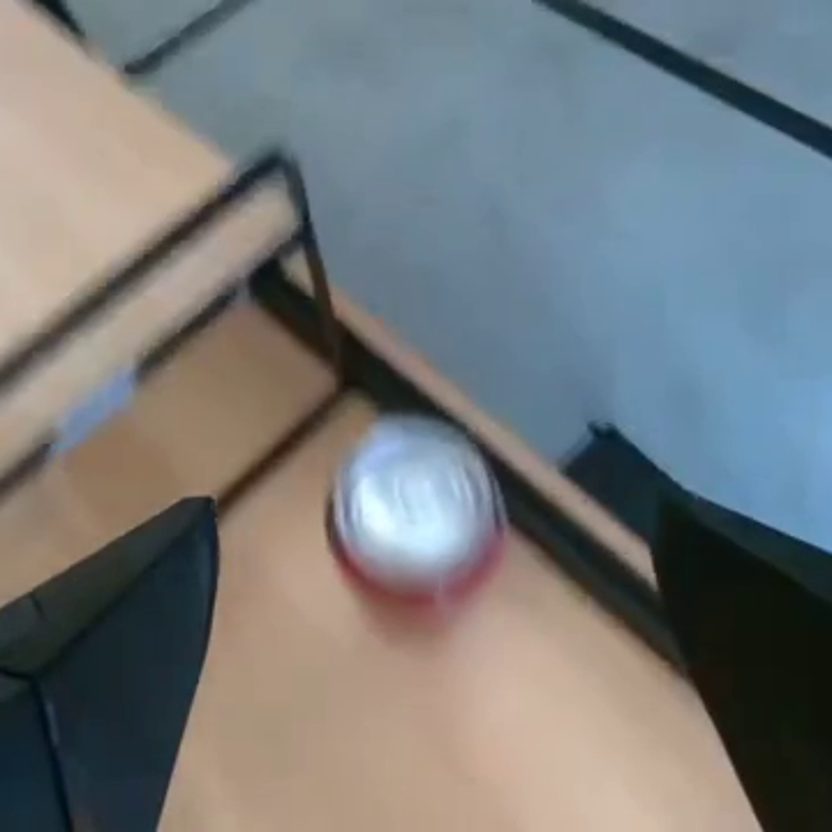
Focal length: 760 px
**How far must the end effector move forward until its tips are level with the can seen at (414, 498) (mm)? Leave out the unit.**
136

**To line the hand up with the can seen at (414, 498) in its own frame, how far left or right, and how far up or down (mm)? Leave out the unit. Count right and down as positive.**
(7, 62)

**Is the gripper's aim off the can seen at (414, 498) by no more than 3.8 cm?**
No

